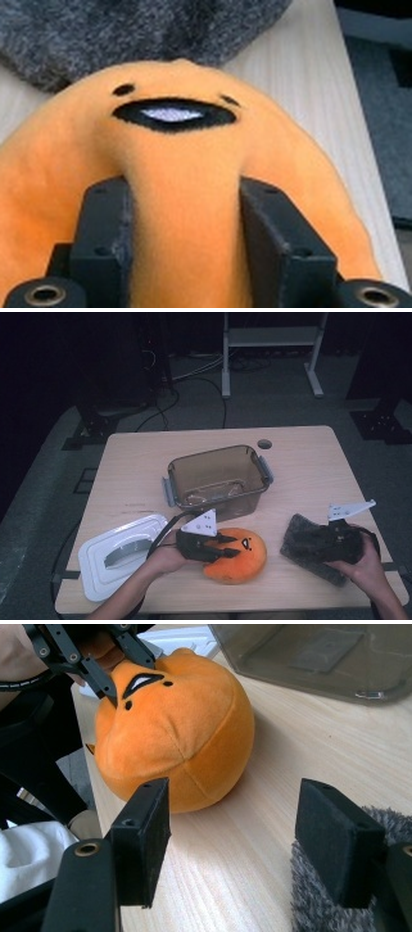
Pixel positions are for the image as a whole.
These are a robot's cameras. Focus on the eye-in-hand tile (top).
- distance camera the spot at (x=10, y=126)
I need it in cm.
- 23.8 centimetres
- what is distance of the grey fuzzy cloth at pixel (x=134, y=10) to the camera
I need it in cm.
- 25.4 centimetres
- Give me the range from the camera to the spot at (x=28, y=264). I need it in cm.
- 9.6 centimetres
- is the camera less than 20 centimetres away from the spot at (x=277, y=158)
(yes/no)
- yes
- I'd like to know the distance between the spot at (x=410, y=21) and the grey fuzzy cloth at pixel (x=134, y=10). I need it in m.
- 1.386 metres
